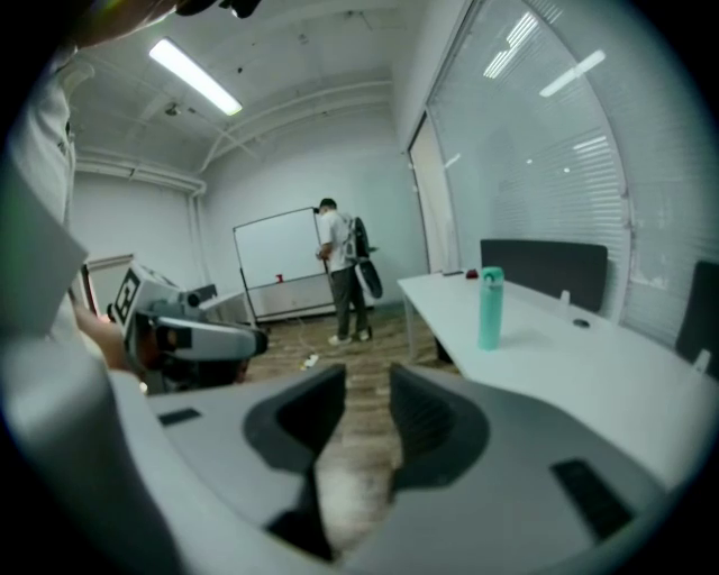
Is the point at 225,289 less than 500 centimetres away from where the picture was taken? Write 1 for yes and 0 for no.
1
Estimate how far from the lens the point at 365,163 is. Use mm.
2307 millimetres from the camera.
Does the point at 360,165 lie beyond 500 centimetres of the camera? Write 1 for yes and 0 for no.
0
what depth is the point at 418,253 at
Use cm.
247.2 centimetres from the camera.
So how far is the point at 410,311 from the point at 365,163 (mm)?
Roughly 2319 millimetres.
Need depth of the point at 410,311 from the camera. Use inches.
Its depth is about 54.3 inches.
